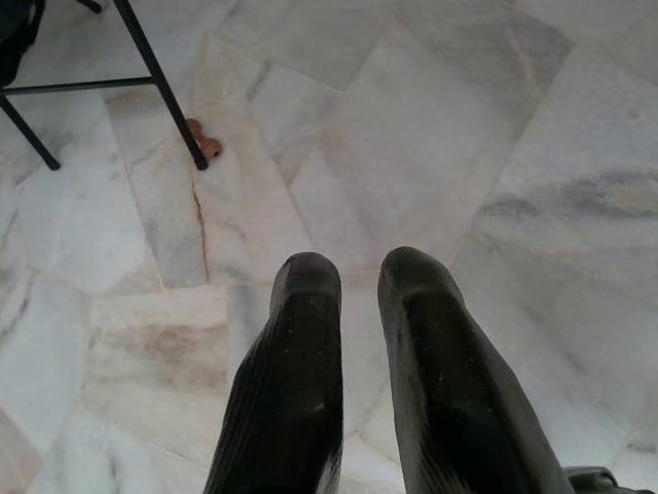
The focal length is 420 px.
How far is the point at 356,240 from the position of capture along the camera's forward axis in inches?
28.18

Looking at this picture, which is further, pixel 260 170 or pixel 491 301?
pixel 260 170

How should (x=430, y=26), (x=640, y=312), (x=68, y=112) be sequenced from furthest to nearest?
(x=68, y=112)
(x=430, y=26)
(x=640, y=312)

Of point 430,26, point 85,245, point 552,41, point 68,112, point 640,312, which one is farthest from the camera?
point 68,112

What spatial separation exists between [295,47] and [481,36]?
35.8 centimetres

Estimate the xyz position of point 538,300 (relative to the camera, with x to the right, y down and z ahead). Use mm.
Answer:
(308, 78, 616)

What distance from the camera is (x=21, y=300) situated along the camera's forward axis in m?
0.918

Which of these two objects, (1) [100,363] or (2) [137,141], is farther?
(2) [137,141]

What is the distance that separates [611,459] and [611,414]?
57 millimetres

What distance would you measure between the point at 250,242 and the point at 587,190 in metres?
0.566

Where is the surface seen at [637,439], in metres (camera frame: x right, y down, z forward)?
(0.404, 0.254, 0.545)

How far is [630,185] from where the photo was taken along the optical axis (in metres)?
0.615

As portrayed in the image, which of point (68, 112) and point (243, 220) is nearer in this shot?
point (243, 220)

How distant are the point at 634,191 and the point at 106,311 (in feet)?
3.151

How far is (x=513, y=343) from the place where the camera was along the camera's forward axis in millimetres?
613

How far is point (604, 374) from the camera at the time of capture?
1.875ft

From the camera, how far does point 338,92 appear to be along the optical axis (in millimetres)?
794

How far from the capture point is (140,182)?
0.879 meters

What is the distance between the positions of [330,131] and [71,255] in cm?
62.1

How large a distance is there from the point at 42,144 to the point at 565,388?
1.105 metres

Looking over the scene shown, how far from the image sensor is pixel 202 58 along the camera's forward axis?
896 mm

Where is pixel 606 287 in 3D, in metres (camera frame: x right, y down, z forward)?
(0.396, 0.058, 0.595)

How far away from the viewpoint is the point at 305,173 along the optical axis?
0.772m
